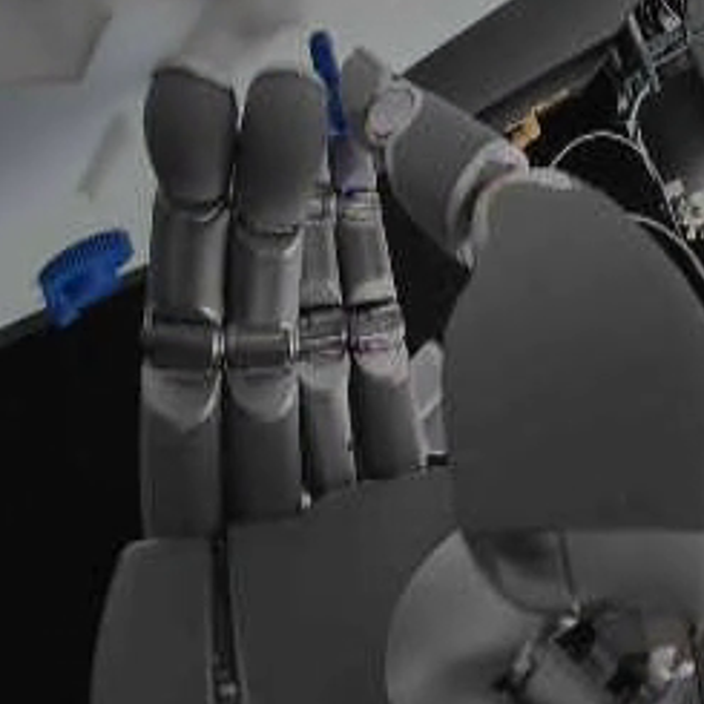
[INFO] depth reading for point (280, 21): 10.4 cm
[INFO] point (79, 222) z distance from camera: 16.6 cm
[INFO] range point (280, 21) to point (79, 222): 13.5 cm
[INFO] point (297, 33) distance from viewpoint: 11.5 cm
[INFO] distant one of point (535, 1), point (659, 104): Point (659, 104)
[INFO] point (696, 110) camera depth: 73.4 cm
